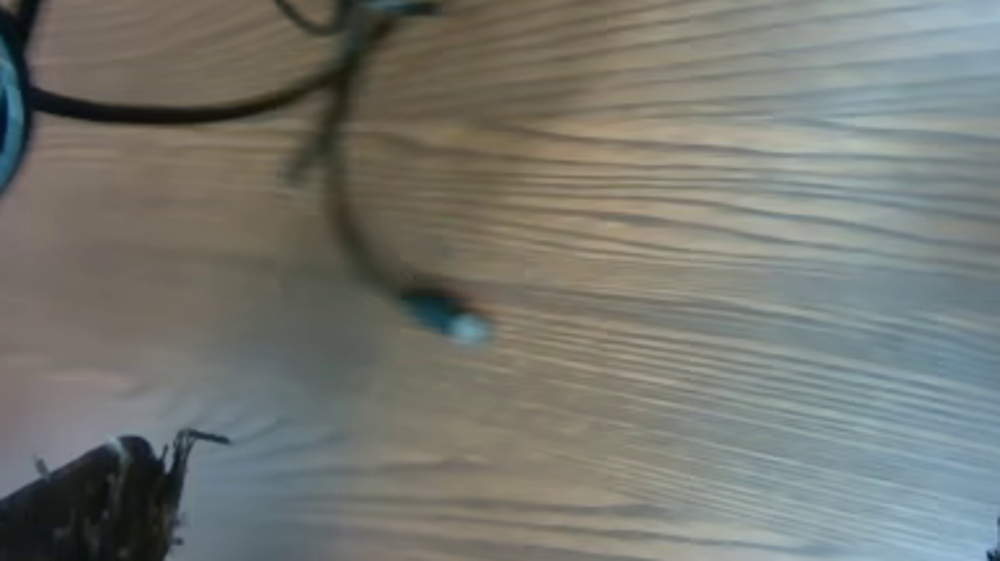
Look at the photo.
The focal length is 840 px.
Could you tell me how far to the left or right the small plug near [443, 314] is from the fingers? Measure in cm. Format: JSON Use signs: + is right. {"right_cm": -7.7}
Tool tip moves 12 cm along its heading. Still short of the small plug near [443, 314] afterwards? Format: JSON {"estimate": true}
